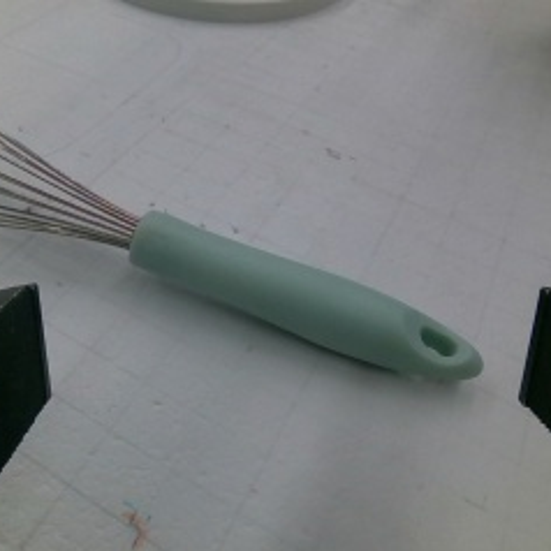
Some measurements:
The longest side of the mint green handle near (311,302) is approximately 12.8 centimeters.
